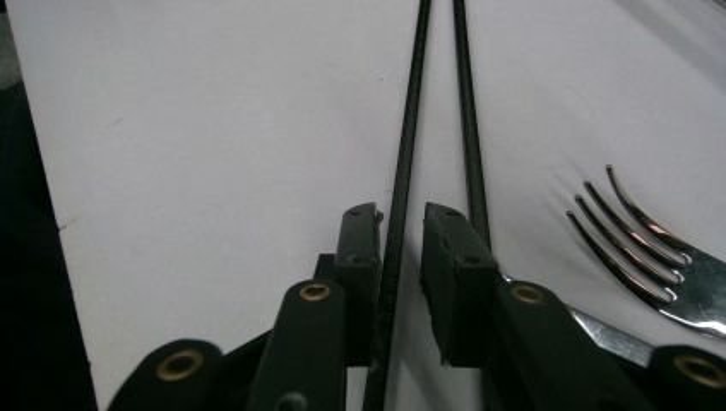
**I'm wondering how far pixel [706, 228] is from the fork at pixel [642, 238]. Tell me briefly.**
Around 0.020 m, point to point.

**how far is pixel [315, 88] from pixel [67, 184] in real life
Tell me briefly.**
Somewhere around 0.102 m.

**Camera-to-pixel [67, 184] range? Answer in a sentence.**
Its depth is about 0.141 m.

**Quick one: depth of pixel [315, 88]? Tell me briefly.**
0.148 m from the camera.

**What depth would a depth sensor at the camera report for the fork at pixel [642, 238]? Tell me briefly.**
Estimated at 0.113 m.

**Guess how far pixel [290, 317] is from the lens. Tell me briefly.**
Roughly 0.062 m.

